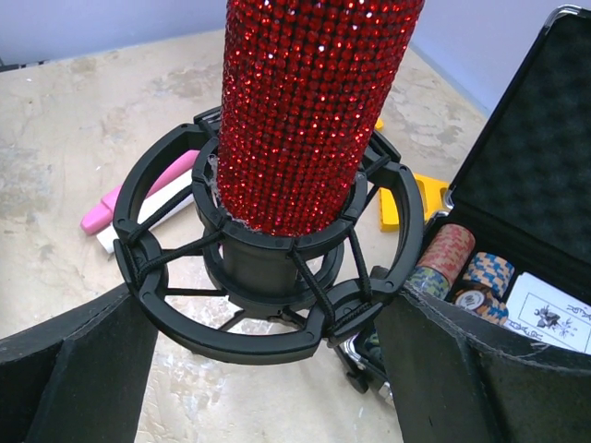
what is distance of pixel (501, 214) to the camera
Depth: 44.8 centimetres.

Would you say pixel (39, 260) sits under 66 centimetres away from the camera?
Yes.

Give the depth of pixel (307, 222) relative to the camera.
That's 10.7 centimetres.

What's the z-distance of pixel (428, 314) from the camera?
Roughly 10.3 centimetres from the viewpoint.

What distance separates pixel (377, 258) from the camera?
I'd say 45.8 centimetres.

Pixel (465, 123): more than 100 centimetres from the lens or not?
No.

